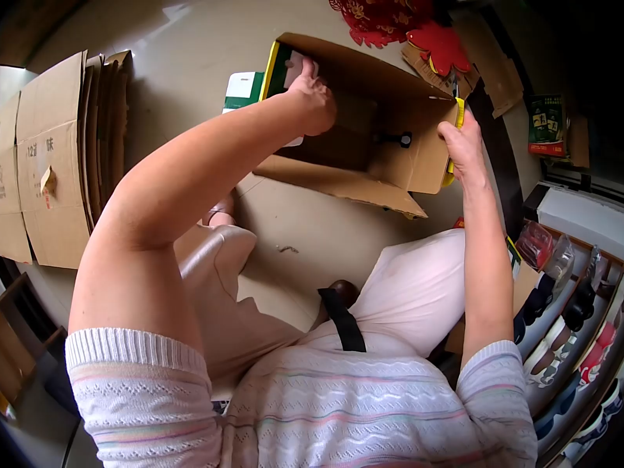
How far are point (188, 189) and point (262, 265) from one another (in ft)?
1.53

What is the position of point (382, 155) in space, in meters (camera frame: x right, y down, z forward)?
(0.153, -0.169, 0.488)

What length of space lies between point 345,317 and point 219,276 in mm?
191

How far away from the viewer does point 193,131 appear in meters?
0.16

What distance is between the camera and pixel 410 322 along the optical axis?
36.7 cm

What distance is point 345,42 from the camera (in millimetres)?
462

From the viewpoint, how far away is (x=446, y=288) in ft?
1.21

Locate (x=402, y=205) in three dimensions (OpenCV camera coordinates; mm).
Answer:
(127, -39, 321)

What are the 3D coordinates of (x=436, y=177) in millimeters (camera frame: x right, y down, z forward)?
(183, -81, 311)

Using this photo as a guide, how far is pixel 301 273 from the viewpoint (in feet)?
2.06

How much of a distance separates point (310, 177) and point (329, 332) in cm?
22.5

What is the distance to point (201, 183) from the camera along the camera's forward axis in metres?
0.16

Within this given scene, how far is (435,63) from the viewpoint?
0.47 metres

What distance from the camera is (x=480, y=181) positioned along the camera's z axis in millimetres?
246

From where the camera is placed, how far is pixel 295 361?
0.724 feet

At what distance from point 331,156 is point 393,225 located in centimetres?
24.9

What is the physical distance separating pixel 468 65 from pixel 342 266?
731mm
